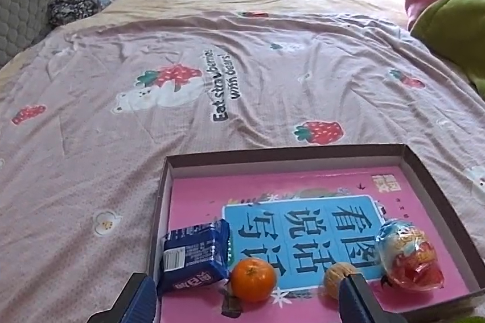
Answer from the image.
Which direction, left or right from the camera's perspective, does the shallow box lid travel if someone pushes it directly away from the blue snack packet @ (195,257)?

Right.

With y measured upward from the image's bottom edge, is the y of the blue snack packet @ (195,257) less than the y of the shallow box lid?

Yes.

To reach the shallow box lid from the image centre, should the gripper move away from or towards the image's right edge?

Towards.

